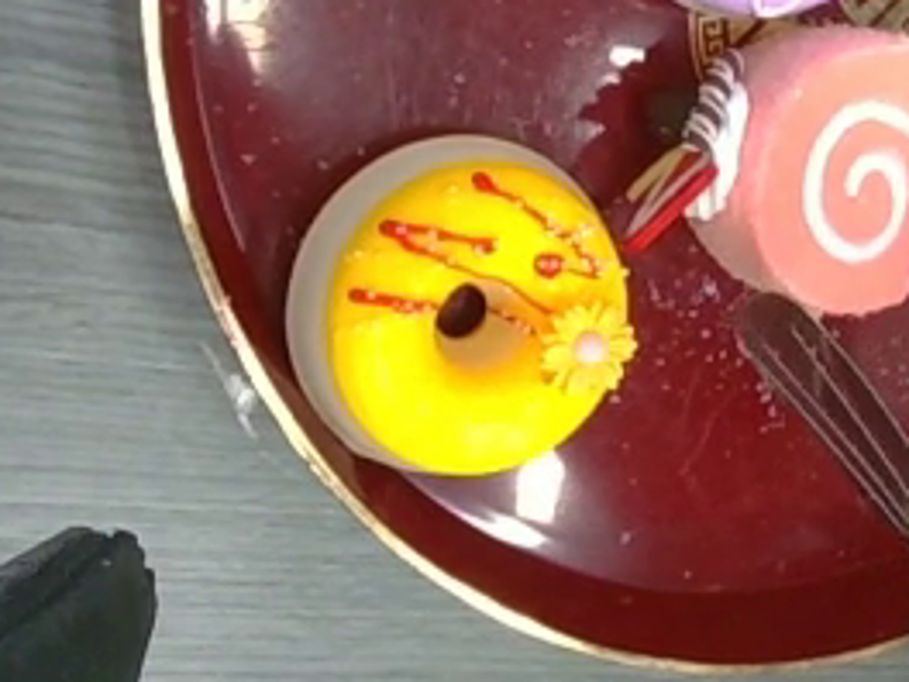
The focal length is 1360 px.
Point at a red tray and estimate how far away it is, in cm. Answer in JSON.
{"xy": [228, 80], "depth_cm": 25.7}
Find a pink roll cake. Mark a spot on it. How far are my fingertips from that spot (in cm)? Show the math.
Where the fingertips would meet: pixel (526, 562), depth: about 14.9 cm
Pink roll cake: pixel (848, 177), depth: about 27.4 cm
Forward = object depth - fingertip depth = 27.4 - 14.9 = 12.5 cm
Right of the fingertips: about 6.2 cm
Down from the fingertips: about -6.3 cm
Total distance = sqrt(forward^2 + right^2 + down^2) = sqrt(12.5^2 + 6.2^2 + (-6.3)^2) = 15.3 cm
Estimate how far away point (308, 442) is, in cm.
25.7
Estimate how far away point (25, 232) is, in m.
0.255
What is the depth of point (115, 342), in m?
0.267
